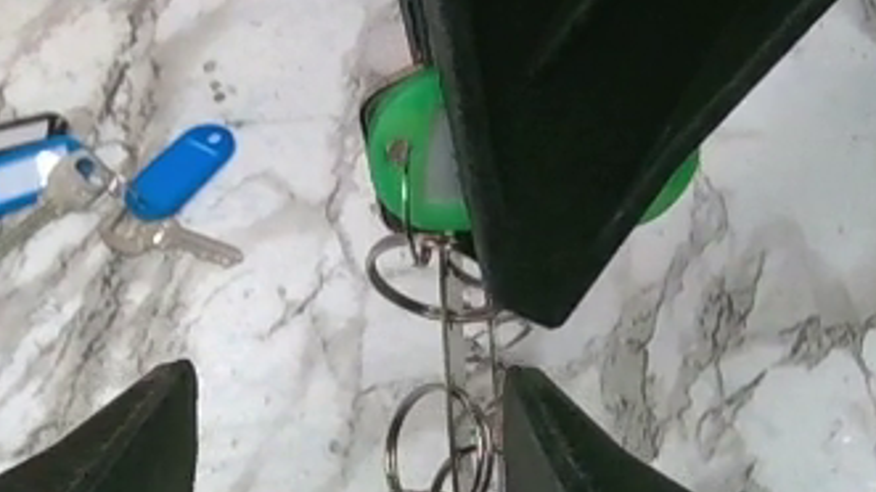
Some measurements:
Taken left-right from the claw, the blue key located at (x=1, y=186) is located 5.4 inches left.
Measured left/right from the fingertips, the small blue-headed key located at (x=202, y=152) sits 2.5 inches left.
